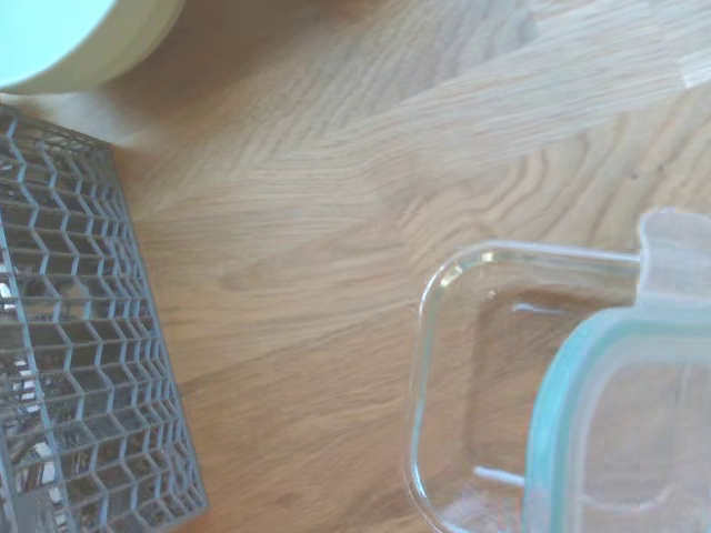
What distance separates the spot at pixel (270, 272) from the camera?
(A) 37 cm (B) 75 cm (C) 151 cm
A
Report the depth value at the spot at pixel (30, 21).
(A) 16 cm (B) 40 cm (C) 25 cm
B
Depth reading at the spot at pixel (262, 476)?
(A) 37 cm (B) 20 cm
A
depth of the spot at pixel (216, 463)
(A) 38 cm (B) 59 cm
A
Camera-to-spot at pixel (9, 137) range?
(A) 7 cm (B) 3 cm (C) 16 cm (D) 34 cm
D
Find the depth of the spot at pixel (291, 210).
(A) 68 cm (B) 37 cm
B
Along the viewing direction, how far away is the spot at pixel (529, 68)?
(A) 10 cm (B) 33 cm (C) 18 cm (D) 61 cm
B
